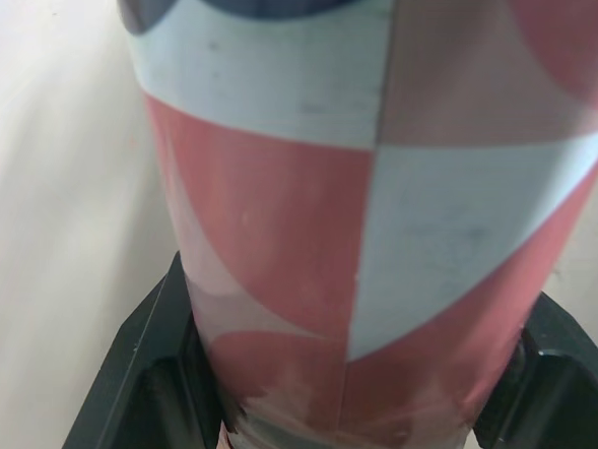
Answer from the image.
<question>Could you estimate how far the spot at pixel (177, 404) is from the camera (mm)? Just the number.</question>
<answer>60</answer>
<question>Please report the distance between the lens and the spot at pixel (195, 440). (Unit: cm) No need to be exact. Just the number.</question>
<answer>6</answer>
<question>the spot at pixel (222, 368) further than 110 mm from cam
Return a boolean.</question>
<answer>False</answer>
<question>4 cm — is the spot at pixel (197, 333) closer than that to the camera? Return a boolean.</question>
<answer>False</answer>
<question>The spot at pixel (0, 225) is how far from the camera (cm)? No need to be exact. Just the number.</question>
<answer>16</answer>
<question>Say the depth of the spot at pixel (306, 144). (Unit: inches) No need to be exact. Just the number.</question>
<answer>2</answer>
